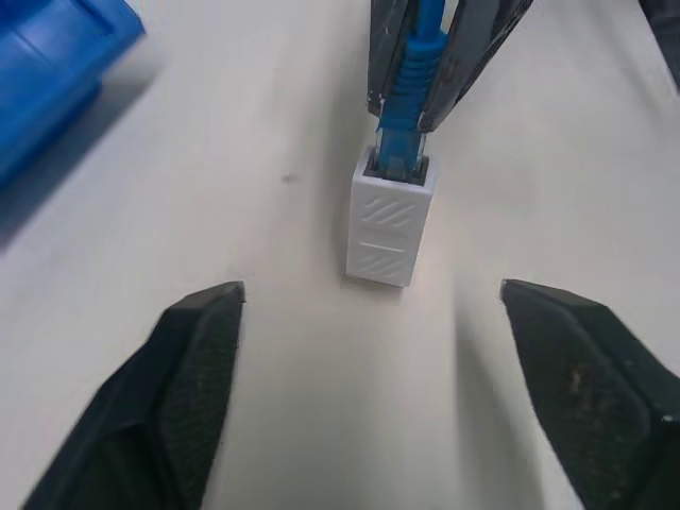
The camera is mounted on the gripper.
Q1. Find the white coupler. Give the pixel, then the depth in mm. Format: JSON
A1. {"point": [387, 217], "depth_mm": 108}

